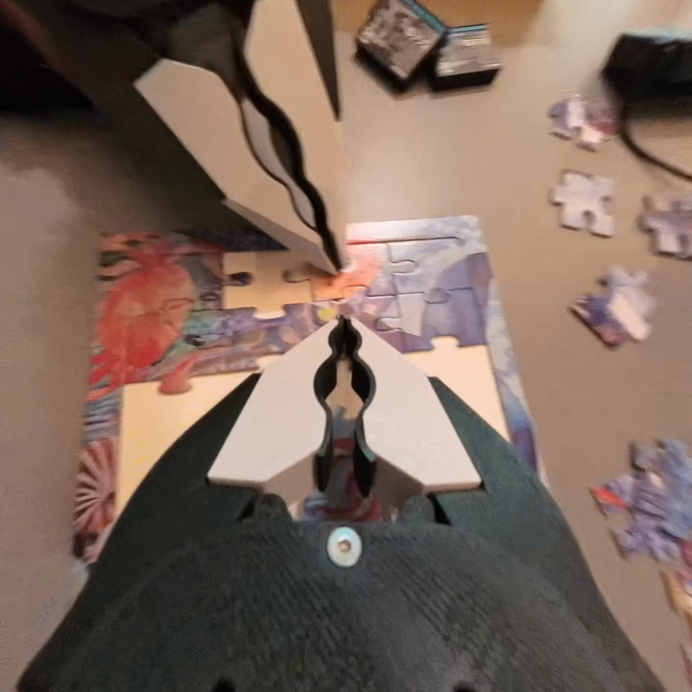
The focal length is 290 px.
Which is closer to where the photo was taken from, the spot at column 17, row 63 or the spot at column 204, row 18? Use a full sentence.
Looking at the spot at column 17, row 63 and the spot at column 204, row 18, what sits nearer the lens is the spot at column 204, row 18.
Which of the spot at column 276, row 497 and the spot at column 19, row 504 is at the front, depth-wise? Use a full sentence.
Between the spot at column 276, row 497 and the spot at column 19, row 504, the one that comes first in depth is the spot at column 276, row 497.
What's the length of the vector from the spot at column 17, row 63 to the spot at column 204, row 18? Report lengths in cm. Use a full sentence.
The spot at column 17, row 63 and the spot at column 204, row 18 are 13.7 centimetres apart.
how far is it the spot at column 520, row 163 to the spot at column 19, row 504
Report lengths in cm. Use a full sentence.
Going straight from the spot at column 520, row 163 to the spot at column 19, row 504 covers 33.8 centimetres.
the depth at the spot at column 217, row 320? Report lengths in cm. Use a full sentence.
By my estimate, the spot at column 217, row 320 is 15.6 centimetres from the camera.
